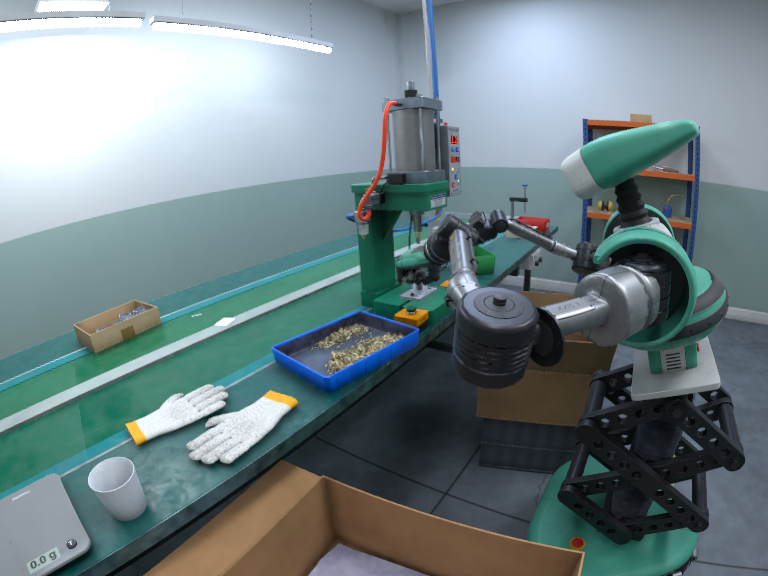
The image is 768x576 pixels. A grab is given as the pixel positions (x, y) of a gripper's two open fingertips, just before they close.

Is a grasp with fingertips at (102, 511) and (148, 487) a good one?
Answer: Yes

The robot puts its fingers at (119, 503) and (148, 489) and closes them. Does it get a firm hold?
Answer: No

